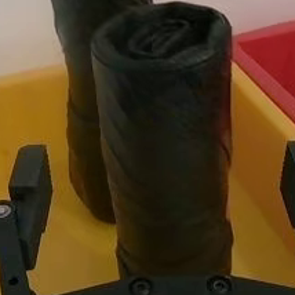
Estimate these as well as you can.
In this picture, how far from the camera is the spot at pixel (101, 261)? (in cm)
Its depth is about 31.9 cm.
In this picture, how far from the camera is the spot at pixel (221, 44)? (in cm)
Its depth is about 16.3 cm.
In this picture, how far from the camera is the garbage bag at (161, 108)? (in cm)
Its depth is about 16.2 cm.
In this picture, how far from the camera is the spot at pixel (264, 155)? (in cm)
Its depth is about 32.1 cm.
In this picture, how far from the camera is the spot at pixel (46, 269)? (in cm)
Its depth is about 31.4 cm.
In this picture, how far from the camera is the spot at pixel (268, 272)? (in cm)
Its depth is about 30.4 cm.
